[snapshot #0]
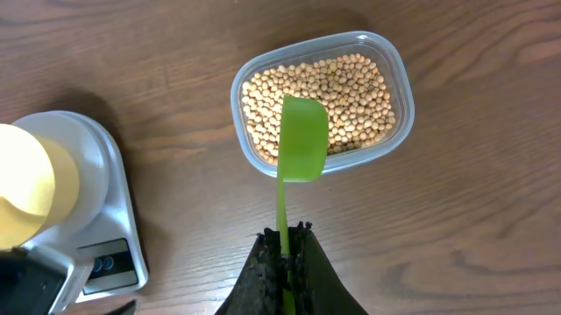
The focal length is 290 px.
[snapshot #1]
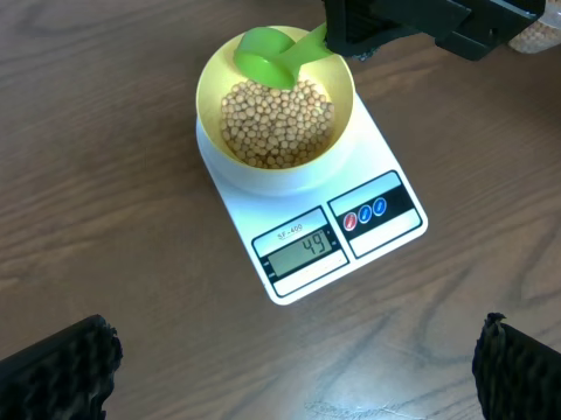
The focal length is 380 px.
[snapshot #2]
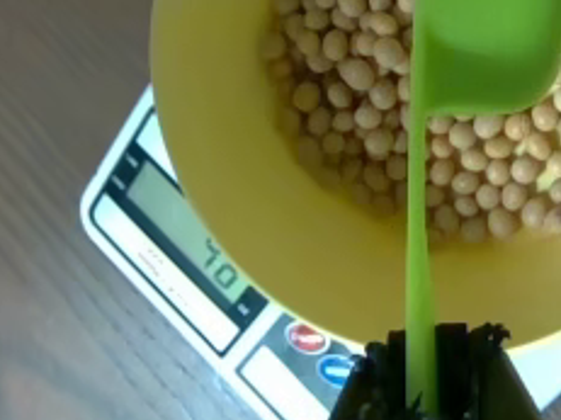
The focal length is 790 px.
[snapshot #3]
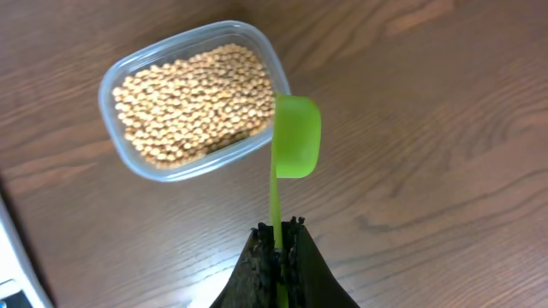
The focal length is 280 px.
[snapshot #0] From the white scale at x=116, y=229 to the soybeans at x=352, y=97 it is 292 mm.
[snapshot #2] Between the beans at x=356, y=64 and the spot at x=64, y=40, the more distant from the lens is the spot at x=64, y=40.
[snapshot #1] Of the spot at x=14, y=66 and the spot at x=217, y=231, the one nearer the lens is the spot at x=217, y=231.
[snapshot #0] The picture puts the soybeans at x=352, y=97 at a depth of 278 mm.
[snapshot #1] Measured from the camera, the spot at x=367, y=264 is 332 mm away.
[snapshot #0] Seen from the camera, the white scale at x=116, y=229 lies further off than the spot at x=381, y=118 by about 43 mm.
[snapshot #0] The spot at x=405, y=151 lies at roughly 320 mm from the camera.
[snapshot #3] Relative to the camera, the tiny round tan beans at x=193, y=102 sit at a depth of 267 mm.
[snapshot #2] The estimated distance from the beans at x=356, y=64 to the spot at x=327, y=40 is 9 mm.
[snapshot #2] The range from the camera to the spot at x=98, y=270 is 306 mm.
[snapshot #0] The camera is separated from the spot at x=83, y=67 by 352 mm.
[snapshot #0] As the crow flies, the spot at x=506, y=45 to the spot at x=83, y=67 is 501 mm.
